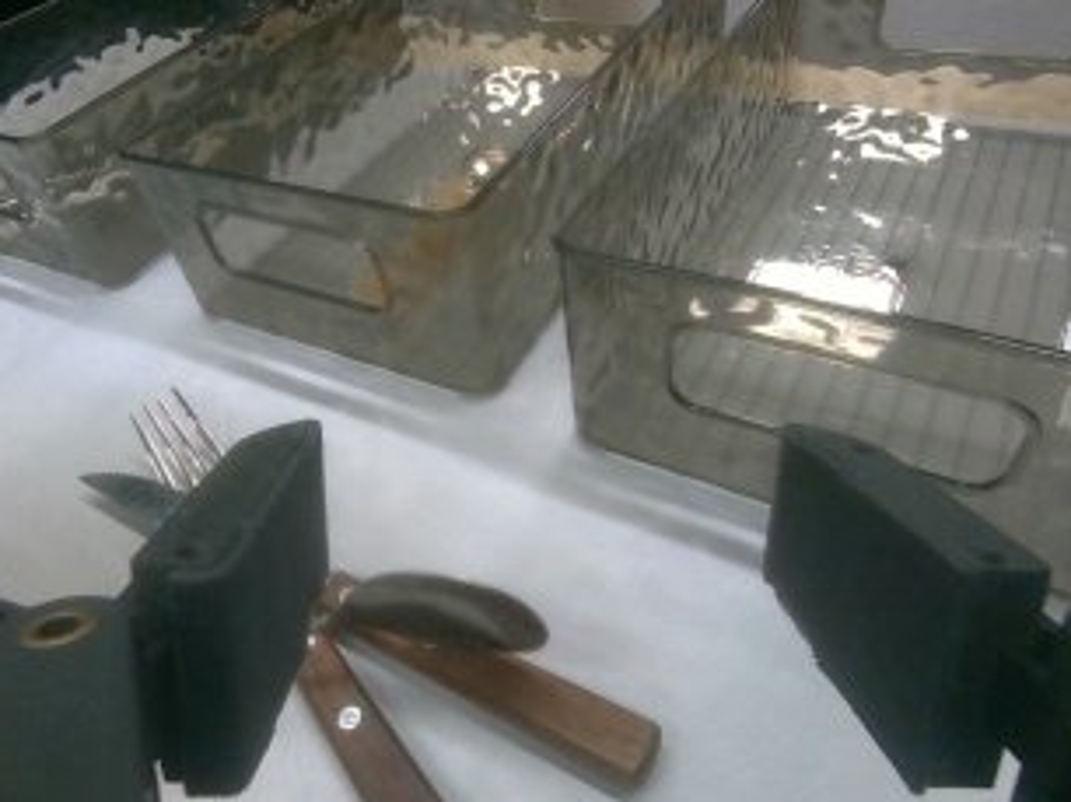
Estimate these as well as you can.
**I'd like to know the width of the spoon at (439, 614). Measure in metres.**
0.017 metres

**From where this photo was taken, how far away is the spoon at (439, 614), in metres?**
0.192 metres

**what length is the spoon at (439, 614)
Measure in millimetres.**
57 millimetres

